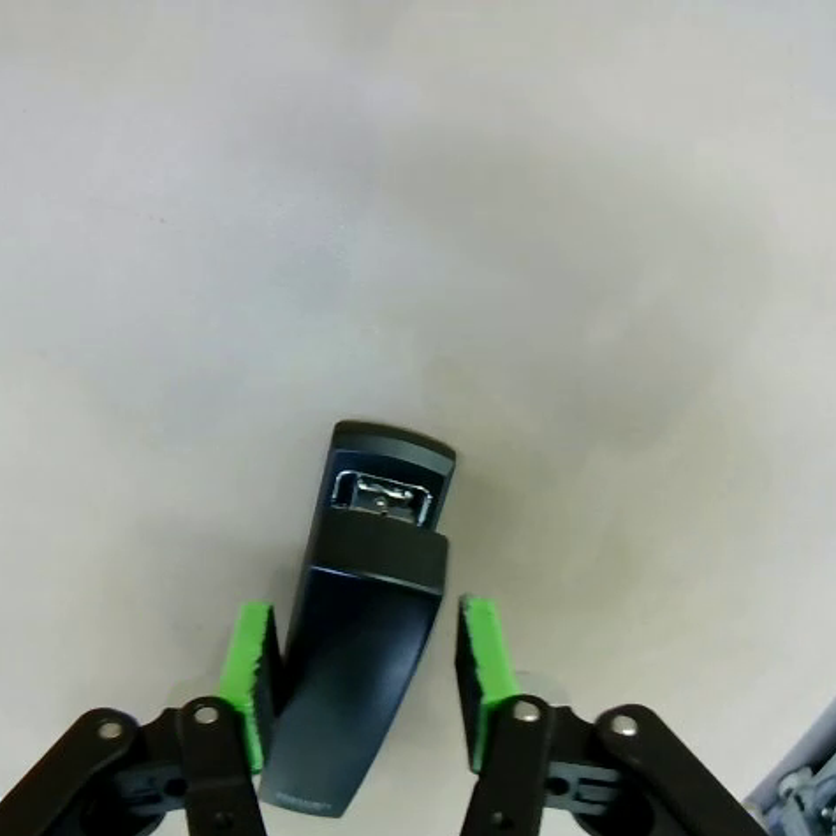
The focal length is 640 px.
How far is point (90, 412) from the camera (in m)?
0.176
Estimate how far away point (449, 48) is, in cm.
13.4
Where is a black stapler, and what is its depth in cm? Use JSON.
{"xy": [365, 583], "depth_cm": 11.9}
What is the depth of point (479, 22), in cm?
13.0
